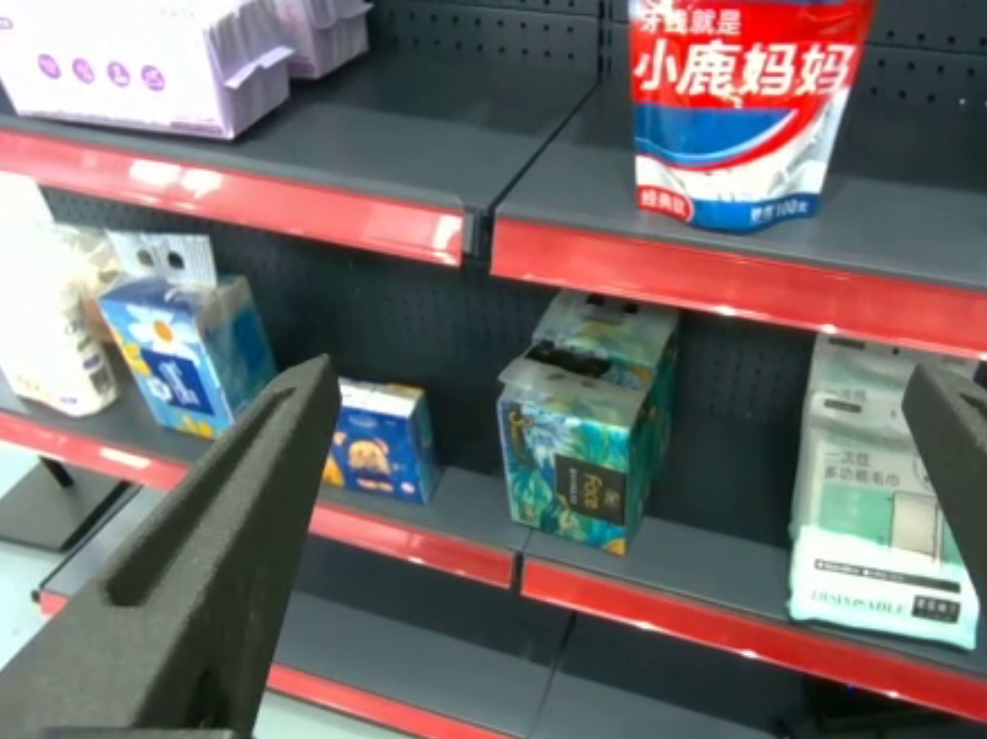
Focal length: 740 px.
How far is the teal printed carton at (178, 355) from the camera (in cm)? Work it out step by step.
Physical span ≈ 14.6 cm
Edge pixels: (136, 376), (257, 317)
Span in the image = √((257 − 136)² + (376 − 317)²) = 135 px
Distance = focal length × physical span / span in the image = 740 × 14.6 / 135 = 80.0 cm
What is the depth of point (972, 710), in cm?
67.5
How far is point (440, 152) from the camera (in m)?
0.57
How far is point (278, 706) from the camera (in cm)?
104.0
